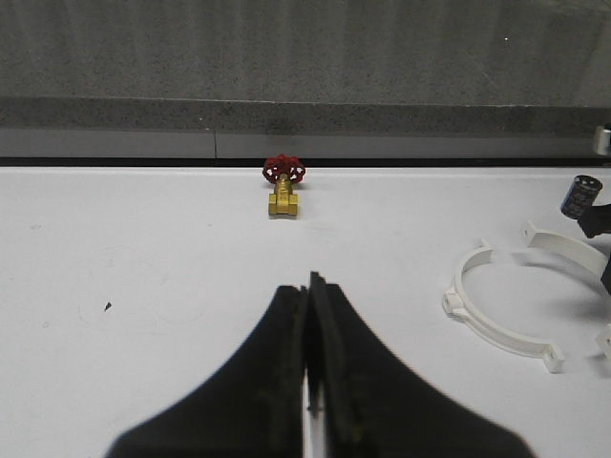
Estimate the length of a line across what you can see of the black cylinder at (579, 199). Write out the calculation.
Actual size ≈ 5.2 cm
Edge pixels: (570, 218), (591, 177)
Size in the image = √((591 − 570)² + (218 − 177)²) = 46 px
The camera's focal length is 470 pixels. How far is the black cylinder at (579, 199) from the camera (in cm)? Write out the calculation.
Distance from the camera = focal length × actual size / size in the image = 470 × 5.2 / 46 = 53.1 cm
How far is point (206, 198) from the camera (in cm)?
56.1
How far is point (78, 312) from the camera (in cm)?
42.2
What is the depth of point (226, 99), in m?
0.562
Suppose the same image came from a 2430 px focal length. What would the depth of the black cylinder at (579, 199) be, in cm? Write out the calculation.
Distance from the camera = focal length × actual size / size in the image = 2430 × 5.2 / 46 = 274.7 cm
